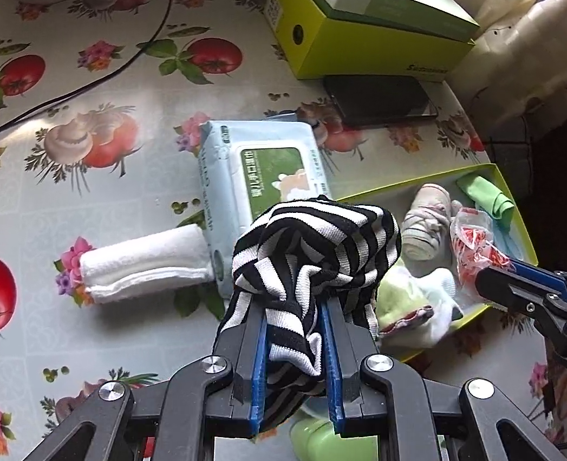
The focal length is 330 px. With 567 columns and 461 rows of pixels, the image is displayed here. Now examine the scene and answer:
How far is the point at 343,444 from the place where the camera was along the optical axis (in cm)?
19.4

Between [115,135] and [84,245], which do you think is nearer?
[84,245]

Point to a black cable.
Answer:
[56,100]

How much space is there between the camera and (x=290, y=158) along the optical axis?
0.826ft

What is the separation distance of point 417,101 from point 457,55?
0.11 m

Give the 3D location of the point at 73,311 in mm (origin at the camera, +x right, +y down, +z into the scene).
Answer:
(-171, 67, 227)

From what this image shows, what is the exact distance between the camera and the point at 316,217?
0.11m

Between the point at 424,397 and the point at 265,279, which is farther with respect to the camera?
the point at 265,279

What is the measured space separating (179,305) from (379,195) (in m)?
0.21

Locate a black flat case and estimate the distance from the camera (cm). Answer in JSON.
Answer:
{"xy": [380, 101], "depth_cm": 38.6}

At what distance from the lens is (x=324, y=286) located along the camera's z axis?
111mm

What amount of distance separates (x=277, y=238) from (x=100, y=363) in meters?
0.21

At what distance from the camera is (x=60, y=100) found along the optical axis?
277mm

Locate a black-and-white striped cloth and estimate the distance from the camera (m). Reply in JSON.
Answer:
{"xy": [315, 253], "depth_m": 0.111}

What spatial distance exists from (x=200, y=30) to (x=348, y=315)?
39.9 centimetres

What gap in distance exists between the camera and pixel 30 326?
0.688ft

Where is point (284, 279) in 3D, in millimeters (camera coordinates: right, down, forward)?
(0, 16, 107)

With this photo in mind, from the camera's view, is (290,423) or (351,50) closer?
(290,423)

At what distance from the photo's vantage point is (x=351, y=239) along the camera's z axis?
0.12m

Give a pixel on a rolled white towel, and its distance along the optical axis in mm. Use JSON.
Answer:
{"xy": [142, 264], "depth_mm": 235}

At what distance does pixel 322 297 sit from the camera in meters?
0.11
